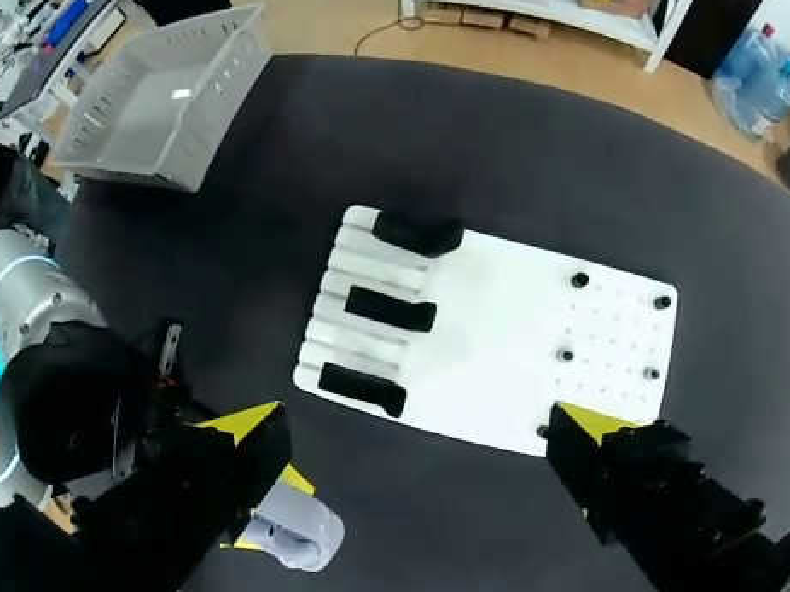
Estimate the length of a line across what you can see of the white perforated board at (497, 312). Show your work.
Actual size: about 15.7 cm
Opposite edges: (464, 439), (516, 243)
Size in the image = sqrt((516 - 464)^2 + (439 - 243)^2) = 203 px
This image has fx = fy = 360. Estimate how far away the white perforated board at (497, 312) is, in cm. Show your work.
Depth = focal length * actual size / size in the image = 360 * 15.7 / 203 = 27.8 cm
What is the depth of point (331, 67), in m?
0.351
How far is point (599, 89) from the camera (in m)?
1.203
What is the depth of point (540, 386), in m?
0.254
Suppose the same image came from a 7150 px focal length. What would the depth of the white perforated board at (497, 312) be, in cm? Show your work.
Depth = focal length * actual size / size in the image = 7150 * 15.7 / 203 = 553.0 cm
